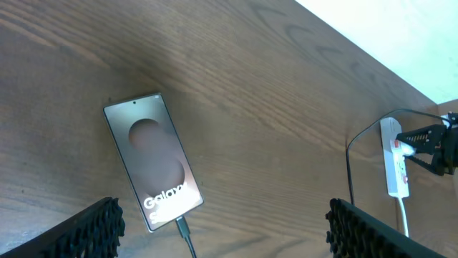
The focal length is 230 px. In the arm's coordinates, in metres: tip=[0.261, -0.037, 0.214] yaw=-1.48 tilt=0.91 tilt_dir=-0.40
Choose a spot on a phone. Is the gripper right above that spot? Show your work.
Phone: at (140, 125)
Where the gripper would land: (132, 206)
Offset right in the image ≈ -0.005 m, after correcting for the viewing angle (in raw pixels, the point is right of the landing spot)
Offset up in the image ≈ 0.099 m
Image right, in the arm's axes = (cos(yaw), sin(yaw)) = (cos(-1.48), sin(-1.48)) = (0.091, -0.996)
Image up, in the arm's axes = (-sin(yaw), cos(yaw)) = (0.996, 0.091)
Move = offset right × image right + offset up × image up = -0.005 × (0.091, -0.996) + 0.099 × (0.996, 0.091) = (0.098, 0.014) m
New position = tip + move = (0.261, -0.037) + (0.098, 0.014) = (0.359, -0.023) m
Length of the move = √(0.098² + 0.014²) = 0.099 m
Lined up (within 0.02 m)? 0.099 ≥ 0.02, so no
